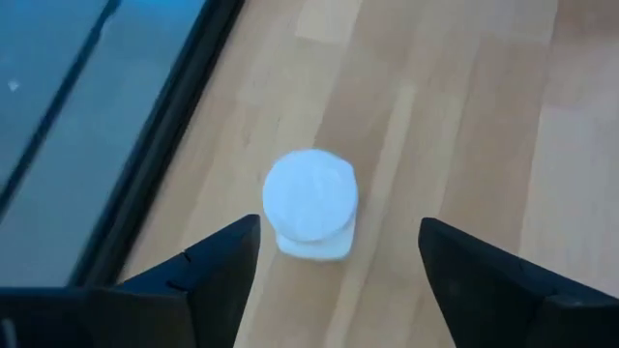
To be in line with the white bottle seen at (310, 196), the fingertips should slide one centimetre left.
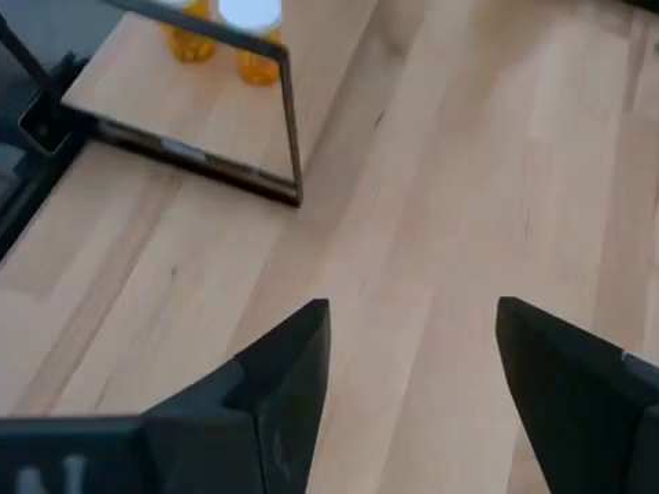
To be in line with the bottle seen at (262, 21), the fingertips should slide ten centimetres left.
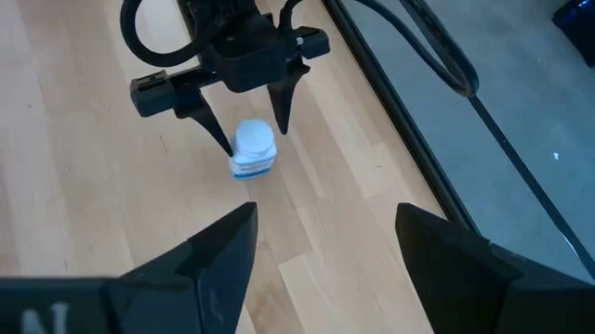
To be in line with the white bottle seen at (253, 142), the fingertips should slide six centimetres left.
